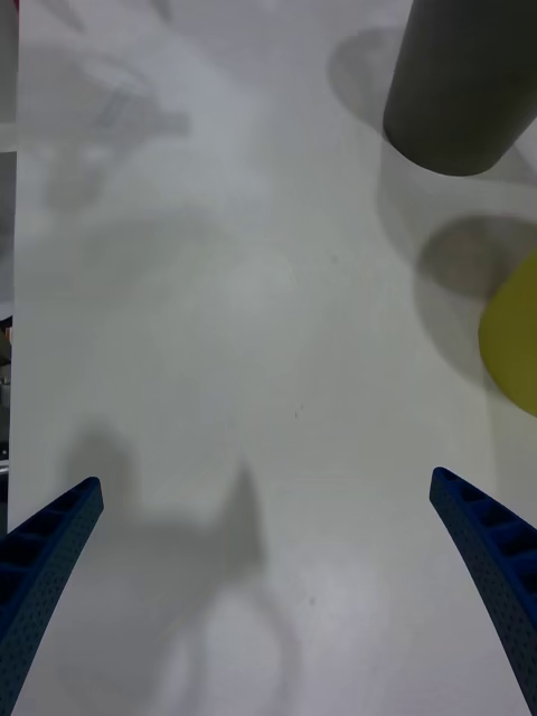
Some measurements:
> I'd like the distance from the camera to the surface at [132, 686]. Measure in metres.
That's 0.293 m.
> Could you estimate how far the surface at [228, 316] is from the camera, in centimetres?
The depth is 41.3 cm.
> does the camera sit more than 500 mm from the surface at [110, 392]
no
